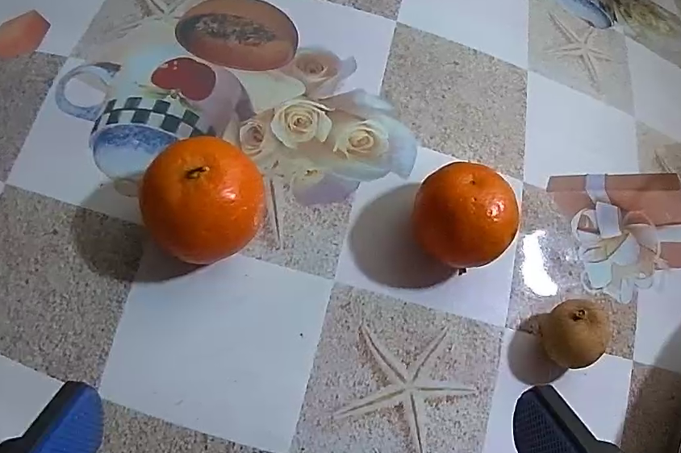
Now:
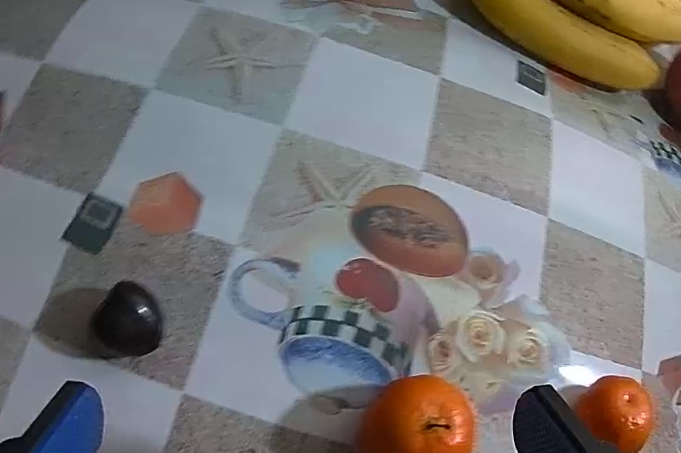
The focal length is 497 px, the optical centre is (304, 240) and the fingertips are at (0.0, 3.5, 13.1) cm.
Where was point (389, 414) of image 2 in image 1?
[153, 166]
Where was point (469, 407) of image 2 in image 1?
[258, 173]
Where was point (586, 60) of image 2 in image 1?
out of view
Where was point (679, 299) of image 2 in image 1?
[578, 118]
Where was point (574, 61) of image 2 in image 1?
out of view
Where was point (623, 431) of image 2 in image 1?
[462, 213]
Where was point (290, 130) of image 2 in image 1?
out of view
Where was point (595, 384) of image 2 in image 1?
[438, 170]
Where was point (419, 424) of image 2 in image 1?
[180, 172]
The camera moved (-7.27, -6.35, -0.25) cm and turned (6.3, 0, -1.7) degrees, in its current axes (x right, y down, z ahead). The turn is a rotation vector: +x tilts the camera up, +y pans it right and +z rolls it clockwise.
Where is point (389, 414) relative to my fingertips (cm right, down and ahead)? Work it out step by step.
Match in image 1: (153, 166)
Lens distortion: small
With the camera's turn undone = (153, 166) rotated by (-6.3, 0, 1.7) degrees = (156, 217)
Shift in x = 156 − 389 = -233 px
Pixels from centre = 156 − 304 = -148 px
Depth = (focal length × move right − pixels from centre × move ahead) / shift = (497 × (-7.27) − (-148) × (-0.25)) / (-233) = (-3613.19 − 37) / (-233) = -3650.19 / (-233) = 15.7 cm
Right of the camera ≈ 2.8 cm
Down from the camera ≈ 5.8 cm
From the fingertips = (right, down, depth) − fingertips = (2.8, 5.8, 15.7) − (0.0, 3.5, 13.1) = (2.8, 2.3, 2.6) cm
Would the fingertips close on that exact spot? no
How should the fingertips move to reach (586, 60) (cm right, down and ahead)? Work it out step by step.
Match in image 1: out of view, so can't triangulate
Depth ≈ 24.7 cm
Right of the camera ≈ 16.8 cm
Down from the camera ≈ -10.8 cm
From the fingertips = (right, down, depth) − fingertips = (16.8, -10.8, 24.7) − (0.0, 3.5, 13.1) = (16.8, -14.3, 11.6) cm
Would the fingertips close on that exact spot? no
